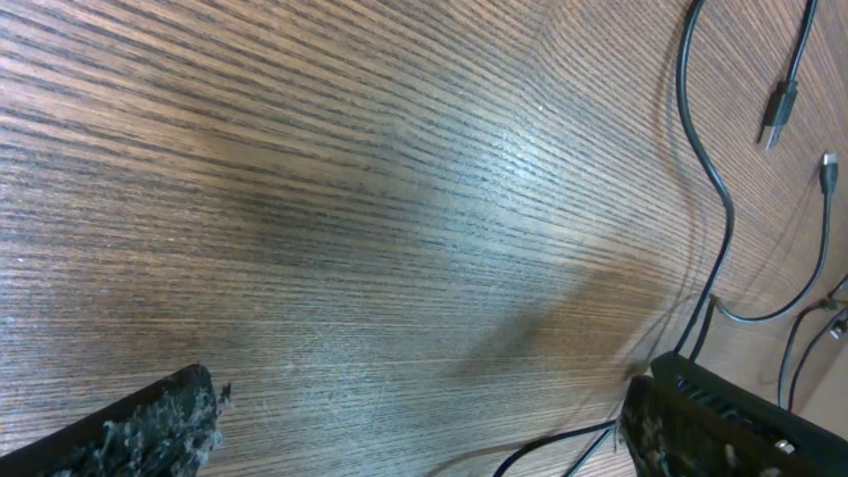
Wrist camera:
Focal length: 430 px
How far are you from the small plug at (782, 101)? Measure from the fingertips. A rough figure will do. 10 in
